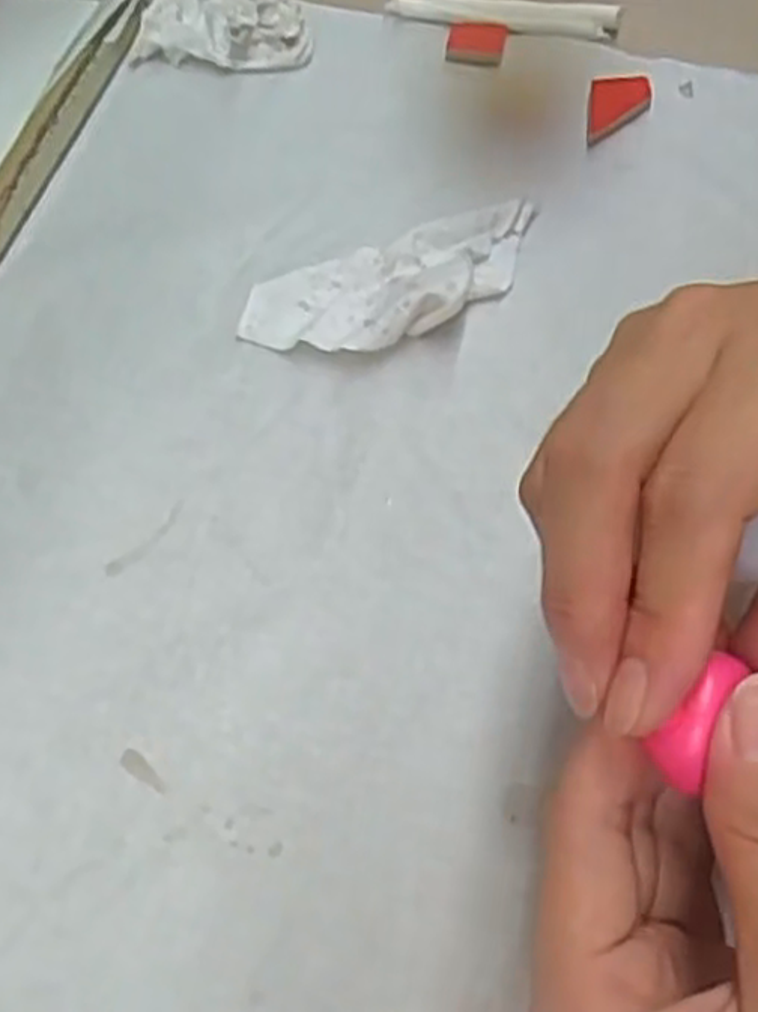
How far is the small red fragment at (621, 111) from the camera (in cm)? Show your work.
Endpoints: (595, 78), (595, 145)
Actual size ≈ 2.5 cm
Apparent size = 145 − 78 = 67 px
Focal length ≈ 1040 px
Distance = focal length × actual size ÷ apparent size = 1040 × 2.5 ÷ 67 = 38.8 cm
